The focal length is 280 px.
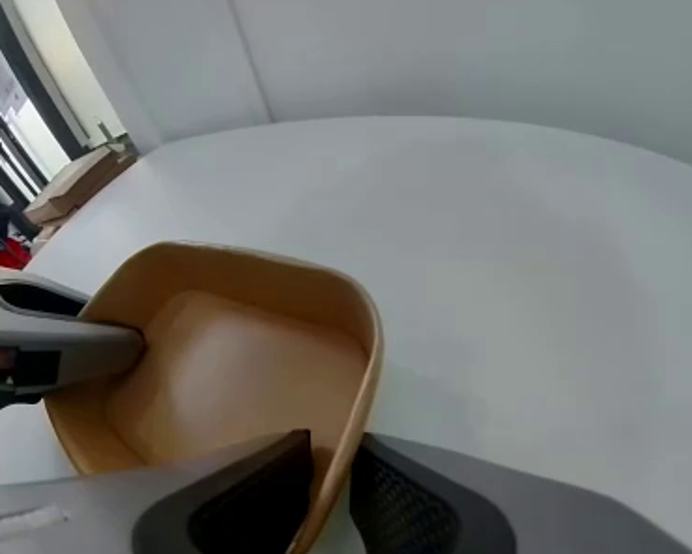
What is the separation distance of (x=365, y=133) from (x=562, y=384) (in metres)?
0.308

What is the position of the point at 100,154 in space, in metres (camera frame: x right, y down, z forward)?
(-0.529, -0.278, 0.473)

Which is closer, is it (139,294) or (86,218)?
(139,294)

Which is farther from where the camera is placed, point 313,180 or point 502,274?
point 313,180

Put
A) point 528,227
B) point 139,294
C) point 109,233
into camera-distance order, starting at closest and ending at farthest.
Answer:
point 139,294 → point 528,227 → point 109,233

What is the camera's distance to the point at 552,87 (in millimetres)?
291

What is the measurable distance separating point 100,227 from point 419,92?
1.632ft

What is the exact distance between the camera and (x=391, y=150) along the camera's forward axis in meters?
0.277

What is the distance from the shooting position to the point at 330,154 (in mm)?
296

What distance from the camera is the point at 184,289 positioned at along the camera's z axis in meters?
0.159

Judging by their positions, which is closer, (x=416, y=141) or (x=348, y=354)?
(x=348, y=354)

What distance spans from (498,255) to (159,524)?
7.94 inches

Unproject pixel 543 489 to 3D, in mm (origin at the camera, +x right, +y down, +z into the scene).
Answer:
(53, 55, 55)

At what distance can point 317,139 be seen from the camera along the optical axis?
33.0 cm

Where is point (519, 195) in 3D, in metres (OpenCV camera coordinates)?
(0.136, -0.066, 0.203)

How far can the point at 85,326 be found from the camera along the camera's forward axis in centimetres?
11.4

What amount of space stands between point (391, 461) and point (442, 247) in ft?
0.459

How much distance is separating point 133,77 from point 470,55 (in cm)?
58.7

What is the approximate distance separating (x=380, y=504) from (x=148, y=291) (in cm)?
16.5

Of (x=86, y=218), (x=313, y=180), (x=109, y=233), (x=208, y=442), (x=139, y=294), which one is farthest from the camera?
(x=86, y=218)

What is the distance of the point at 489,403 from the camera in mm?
117

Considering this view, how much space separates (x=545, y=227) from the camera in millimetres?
178

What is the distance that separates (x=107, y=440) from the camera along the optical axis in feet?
0.367
